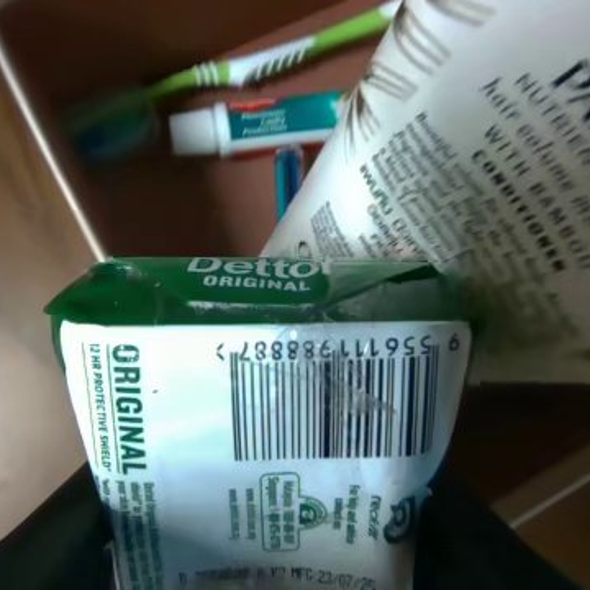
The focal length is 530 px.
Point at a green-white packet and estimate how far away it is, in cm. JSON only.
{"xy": [264, 371], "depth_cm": 6.2}
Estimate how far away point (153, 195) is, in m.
0.221
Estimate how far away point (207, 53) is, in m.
0.222
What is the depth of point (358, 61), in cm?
23.3
